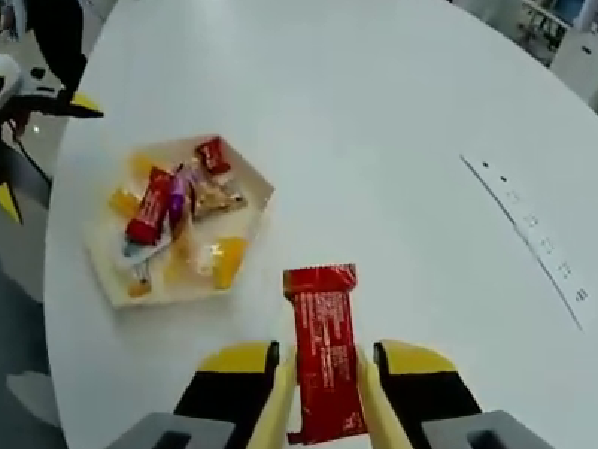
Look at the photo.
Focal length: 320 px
1. What is the distance between the red snack bar at pixel [325, 348] and the long white strip at pixel [539, 234], measured point to point, in millimeters?
Roughly 365 mm.
2. How far off is the red snack bar at pixel [325, 348] from whoever took this picture, in millimeters?
It's 134 mm away.
3. Checking: how far is the long white strip at pixel [539, 234] from my camera right now, in millimeters?
Roughly 330 mm from the viewpoint.
4. Relative to the camera, is point [310, 142] farther off than point [352, 228]?
yep
5. What's the depth of point [82, 234] in this frame, in millimeters?
The depth is 321 mm.
6. Calculate the distance from point [310, 142] to point [485, 155]. Answer in millimeters.
The distance is about 264 mm.
7. Estimate the distance from the camera to point [90, 302]. Answer in millimeters.
Around 279 mm.
